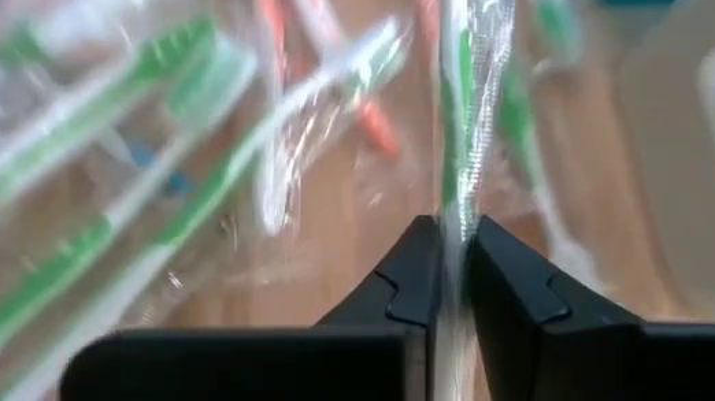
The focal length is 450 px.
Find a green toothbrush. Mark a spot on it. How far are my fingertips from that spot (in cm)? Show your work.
Where the fingertips would meet: at (458, 230), depth ≈ 10.9 cm
Green toothbrush: at (96, 104), depth ≈ 12.7 cm
Ahead = object depth − fingertip depth = 12.7 − 10.9 = 1.8 cm
Right of the fingertips ≈ -10.2 cm
Down from the fingertips ≈ -3.3 cm
Distance = √(ahead² + right² + down²) = √(1.8² + (-10.2)² + (-3.3)²) = 10.9 cm
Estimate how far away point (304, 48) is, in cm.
16.0
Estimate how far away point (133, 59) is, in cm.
13.3
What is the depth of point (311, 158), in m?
0.152
